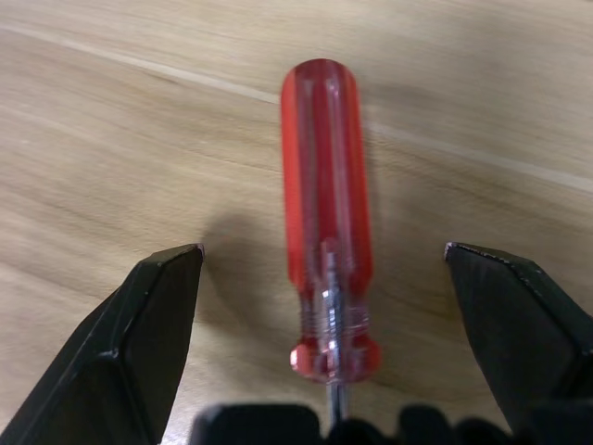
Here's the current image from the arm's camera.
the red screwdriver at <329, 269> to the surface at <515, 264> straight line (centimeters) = 4
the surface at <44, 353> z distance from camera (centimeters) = 10
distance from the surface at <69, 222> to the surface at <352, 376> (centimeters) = 10
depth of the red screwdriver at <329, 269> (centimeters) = 9
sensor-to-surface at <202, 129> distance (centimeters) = 12
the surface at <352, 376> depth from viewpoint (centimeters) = 9
